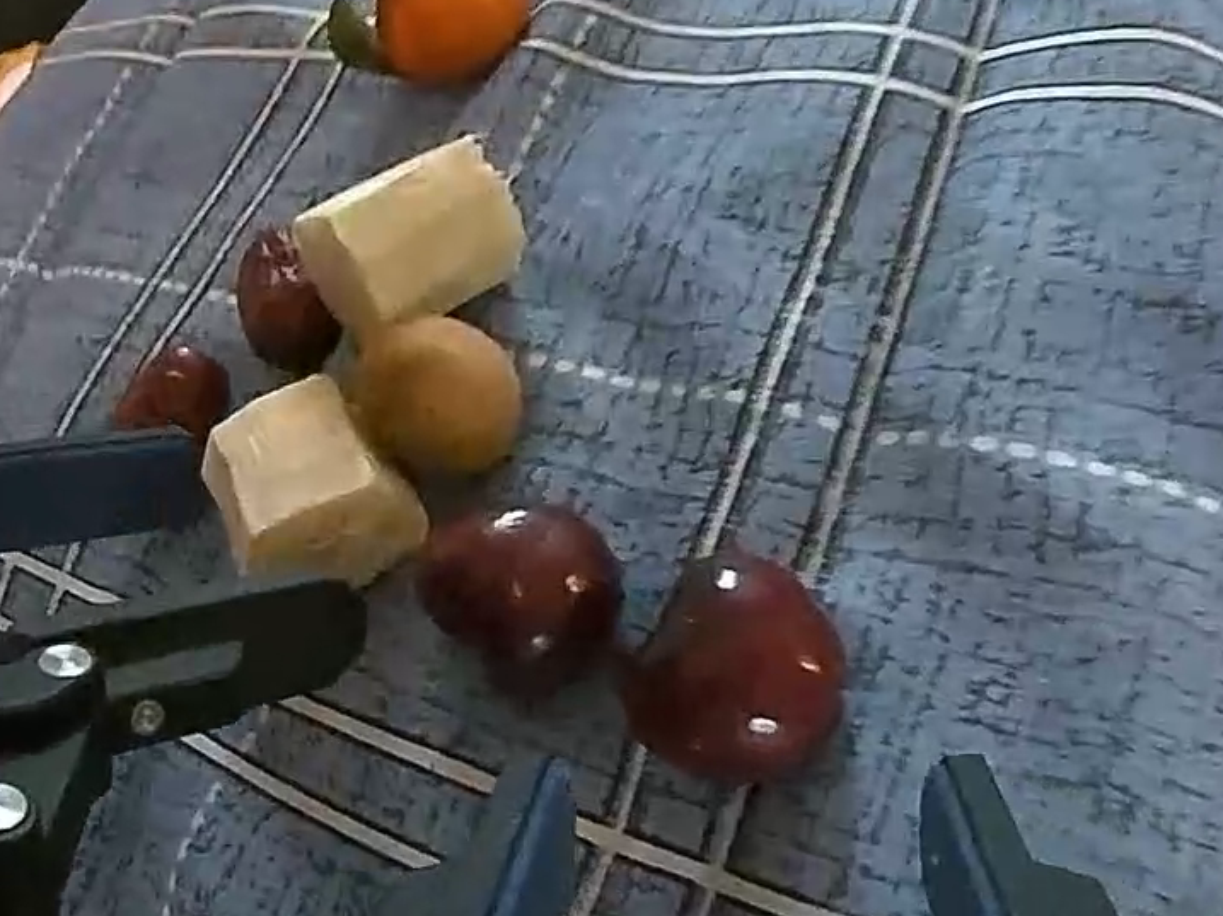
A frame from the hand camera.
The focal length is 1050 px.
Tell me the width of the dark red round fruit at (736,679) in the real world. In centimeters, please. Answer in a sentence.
The dark red round fruit at (736,679) is roughly 2.7 cm across.

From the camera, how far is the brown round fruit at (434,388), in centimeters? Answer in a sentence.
The depth at the brown round fruit at (434,388) is 16.0 cm.

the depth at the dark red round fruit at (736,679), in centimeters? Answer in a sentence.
The dark red round fruit at (736,679) sits 13.0 cm from the camera.

